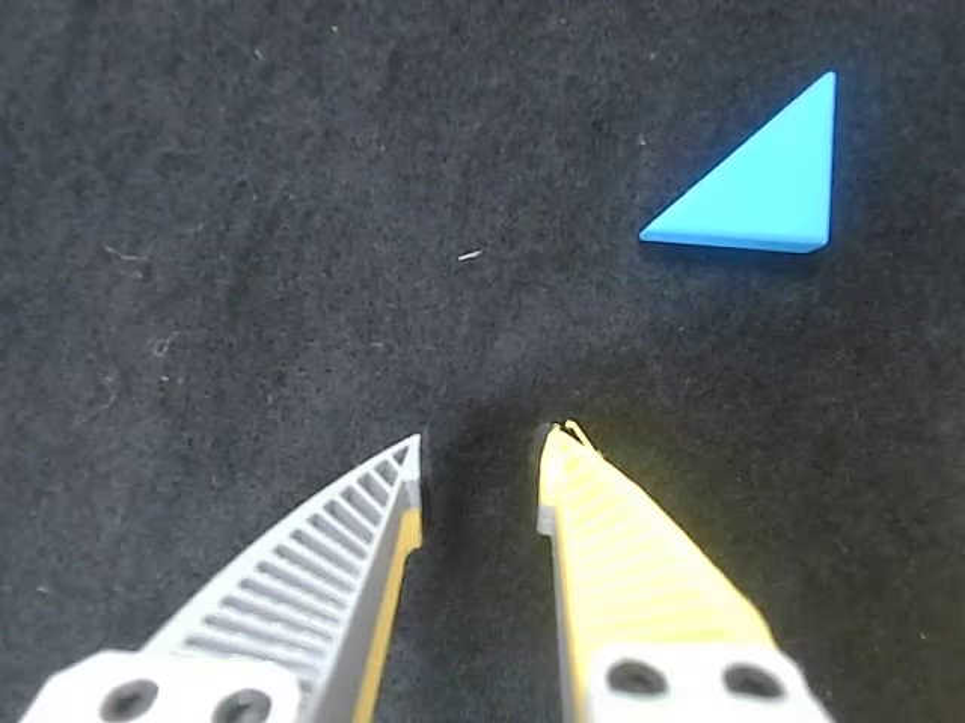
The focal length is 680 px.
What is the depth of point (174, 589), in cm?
13.3
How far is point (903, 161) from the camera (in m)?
0.14
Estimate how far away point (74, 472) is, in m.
0.13
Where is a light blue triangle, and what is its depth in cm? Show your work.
Pixel: (762, 181)
Edges: (733, 151), (818, 249)
Apparent span = sqrt((818 - 733)^2 + (249 - 151)^2) = 130 px
Physical span: about 2.4 cm
Depth = focal length * physical span / apparent span = 680 * 2.4 / 130 = 12.6 cm
